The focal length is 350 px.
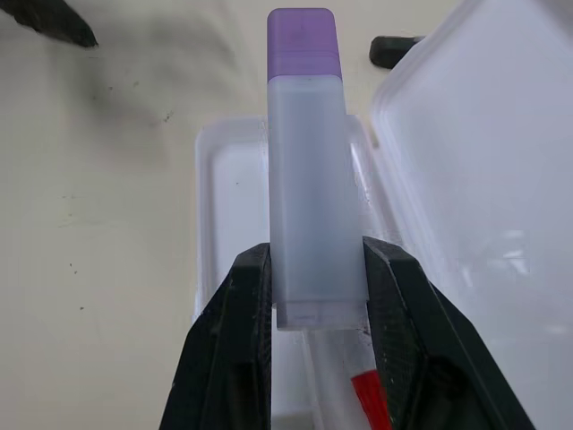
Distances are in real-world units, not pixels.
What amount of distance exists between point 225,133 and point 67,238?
102mm

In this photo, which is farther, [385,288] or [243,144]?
[243,144]

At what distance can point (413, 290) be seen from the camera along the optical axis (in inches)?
2.67

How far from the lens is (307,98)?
10.6 centimetres

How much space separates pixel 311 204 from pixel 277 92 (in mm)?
38

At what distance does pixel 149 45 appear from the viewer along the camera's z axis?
10.03 inches

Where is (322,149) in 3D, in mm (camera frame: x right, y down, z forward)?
(12, -19, 100)

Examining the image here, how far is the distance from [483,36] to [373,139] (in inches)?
2.81

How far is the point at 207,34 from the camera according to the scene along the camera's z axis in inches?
10.40

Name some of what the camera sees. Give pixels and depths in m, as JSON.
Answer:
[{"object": "purple-capped marker", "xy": [309, 171], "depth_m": 0.098}]

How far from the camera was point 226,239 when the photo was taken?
0.574 feet

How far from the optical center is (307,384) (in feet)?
0.467

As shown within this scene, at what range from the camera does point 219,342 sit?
6.3cm

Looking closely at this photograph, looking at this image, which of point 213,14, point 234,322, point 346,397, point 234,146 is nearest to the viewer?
point 234,322

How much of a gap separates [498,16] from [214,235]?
0.499 feet

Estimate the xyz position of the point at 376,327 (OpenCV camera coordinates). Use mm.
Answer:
(22, 26, 80)

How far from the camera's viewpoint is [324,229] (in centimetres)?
9.2

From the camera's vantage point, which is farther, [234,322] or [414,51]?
[414,51]
